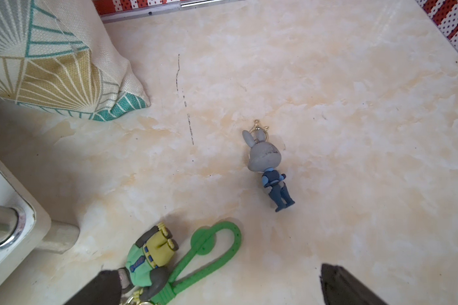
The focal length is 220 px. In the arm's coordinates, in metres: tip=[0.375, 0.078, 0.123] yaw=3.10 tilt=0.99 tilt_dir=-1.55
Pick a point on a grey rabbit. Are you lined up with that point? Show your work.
Grey rabbit: pixel (268, 164)
Where the gripper would land if lowered straight down: (232, 291)
Offset right in the image ≈ 0.040 m
Offset up in the image ≈ 0.102 m
Image right, in the arm's axes = (cos(yaw), sin(yaw)) = (cos(3.10), sin(3.10)) = (-0.999, 0.042)
Image up, in the arm's axes = (-sin(yaw), cos(yaw)) = (-0.042, -0.999)
Move = offset right * image right + offset up * image up = 0.040 * (-0.999, 0.042) + 0.102 * (-0.042, -0.999) = (-0.044, -0.100) m
Target = tip + move = (0.375, 0.078) + (-0.044, -0.100) = (0.331, -0.022) m
Distance to move = sqrt((-0.044)^2 + (-0.100)^2) = 0.109 m
Lined up (within 0.02 m)? 0.109 >= 0.02, so no
